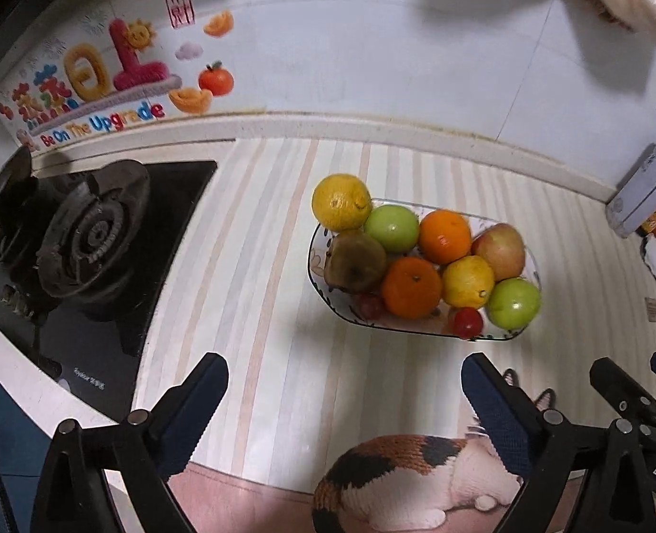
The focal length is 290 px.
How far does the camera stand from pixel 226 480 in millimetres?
229

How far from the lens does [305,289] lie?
1.069ft

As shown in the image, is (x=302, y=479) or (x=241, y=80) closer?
(x=302, y=479)

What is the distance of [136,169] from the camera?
36.7 centimetres

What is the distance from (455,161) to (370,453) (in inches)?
16.85

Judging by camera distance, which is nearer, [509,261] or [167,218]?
[509,261]

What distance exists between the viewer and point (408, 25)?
25.6 centimetres

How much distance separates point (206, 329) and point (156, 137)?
1.323 feet

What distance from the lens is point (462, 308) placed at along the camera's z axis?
26.3 cm

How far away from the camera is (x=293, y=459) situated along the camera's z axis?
0.24 meters

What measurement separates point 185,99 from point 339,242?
38.7 cm

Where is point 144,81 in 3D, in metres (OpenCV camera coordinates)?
(-0.320, -0.317, 0.351)

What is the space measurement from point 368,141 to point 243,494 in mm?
501

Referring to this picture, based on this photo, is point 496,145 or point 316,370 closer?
point 316,370

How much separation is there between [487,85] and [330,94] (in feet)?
0.75

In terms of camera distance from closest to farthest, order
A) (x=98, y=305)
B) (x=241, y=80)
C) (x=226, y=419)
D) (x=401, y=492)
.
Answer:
(x=401, y=492) → (x=226, y=419) → (x=98, y=305) → (x=241, y=80)

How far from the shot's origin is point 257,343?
29.9 cm

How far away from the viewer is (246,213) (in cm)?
37.8

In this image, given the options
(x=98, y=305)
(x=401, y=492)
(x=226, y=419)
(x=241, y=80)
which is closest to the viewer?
(x=401, y=492)

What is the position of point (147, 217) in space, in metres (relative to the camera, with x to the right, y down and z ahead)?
(-0.275, -0.075, 0.380)

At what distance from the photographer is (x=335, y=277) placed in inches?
10.61

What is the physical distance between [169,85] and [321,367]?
0.49 m

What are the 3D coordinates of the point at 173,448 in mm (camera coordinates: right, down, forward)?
(-47, 54, 66)
